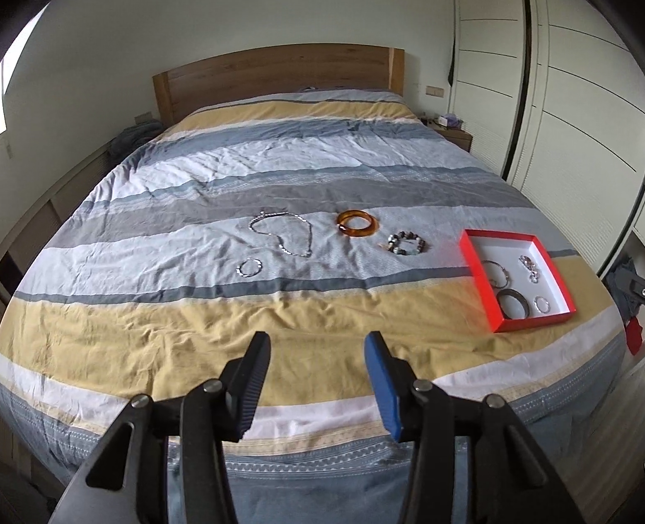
<question>So how far away from us is the striped bed cover at pixel (280, 323) in this picture?
A. 13.1 inches
B. 6.7 inches</question>
<answer>A.</answer>
<question>Of the two, pixel (344, 416) and pixel (105, 250), which is closest to the camera?
A. pixel (344, 416)
B. pixel (105, 250)</question>
<answer>A.</answer>
<question>which is deeper pixel (291, 164) or the wooden headboard at pixel (276, 74)
A. pixel (291, 164)
B. the wooden headboard at pixel (276, 74)</question>
<answer>B.</answer>
<question>From the camera, how far is pixel (298, 316)?
A. 7.5 inches
B. 4.2 inches
C. 13.6 inches</question>
<answer>C.</answer>
<question>What is the distance between the camera and pixel (318, 324)?
A. 13.3 inches
B. 29.0 inches</question>
<answer>A.</answer>
